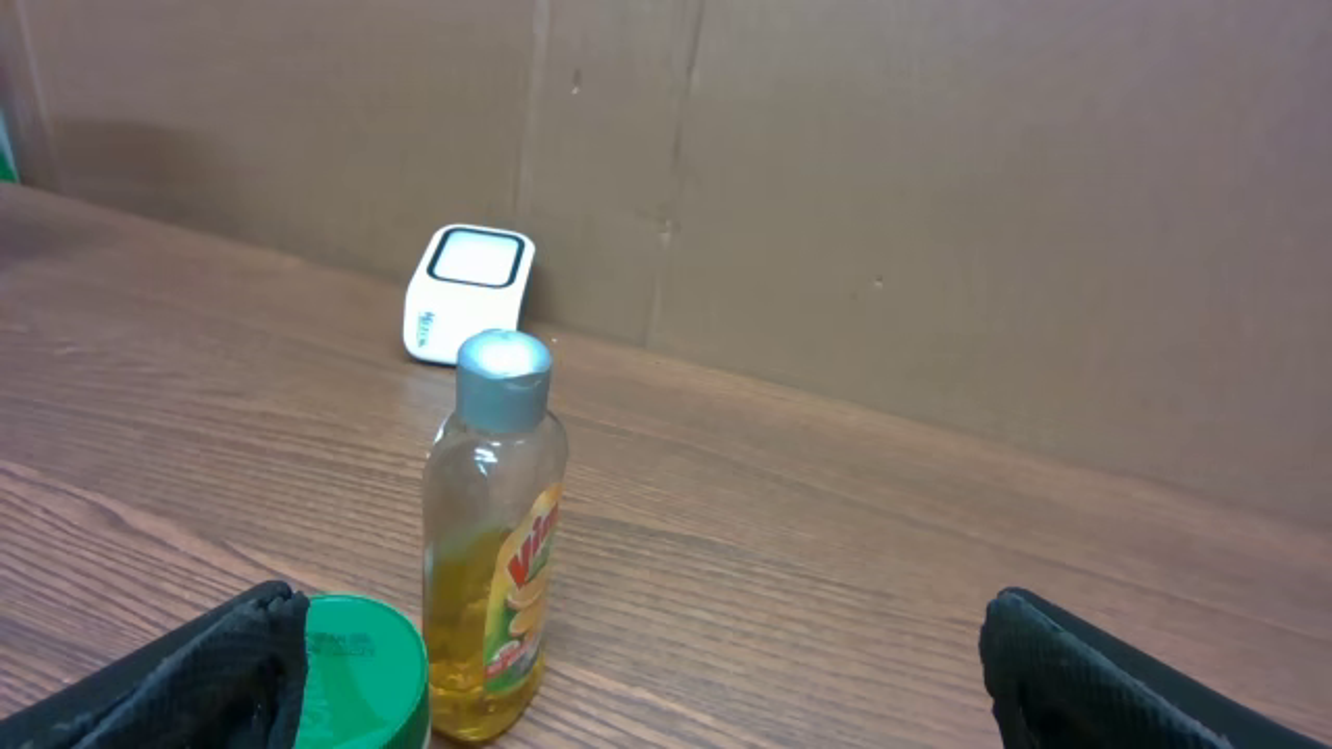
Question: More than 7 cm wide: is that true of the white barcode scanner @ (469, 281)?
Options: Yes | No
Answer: Yes

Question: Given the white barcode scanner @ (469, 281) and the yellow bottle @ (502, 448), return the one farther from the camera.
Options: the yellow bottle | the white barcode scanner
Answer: the white barcode scanner

